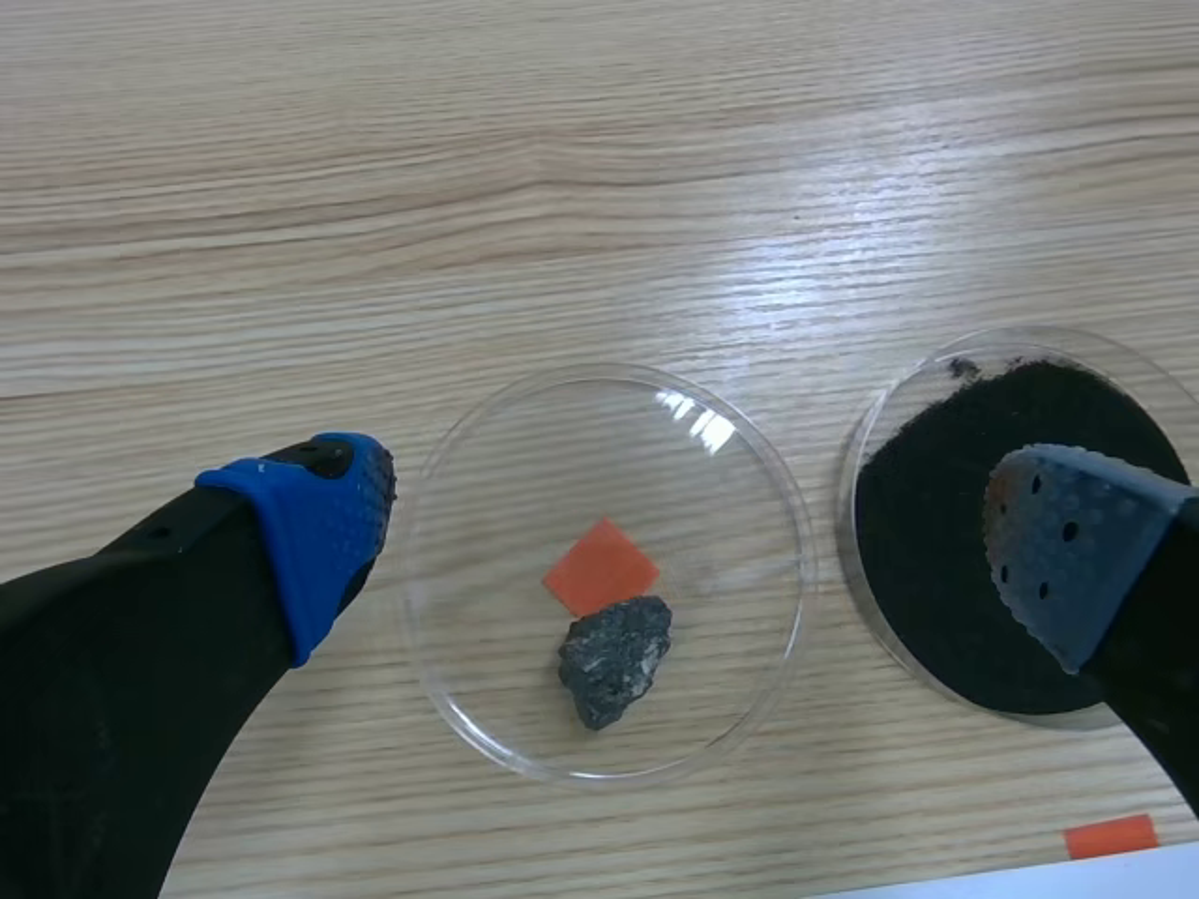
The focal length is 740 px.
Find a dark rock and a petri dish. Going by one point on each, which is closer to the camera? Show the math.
Dark rock: pixel (613, 647), depth ≈ 15.0 cm
Petri dish: pixel (581, 444), depth ≈ 17.5 cm
Depths: 15.0 < 17.5
Answer: dark rock
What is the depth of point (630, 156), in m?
0.19
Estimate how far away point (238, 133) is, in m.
0.19
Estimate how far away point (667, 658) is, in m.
0.17
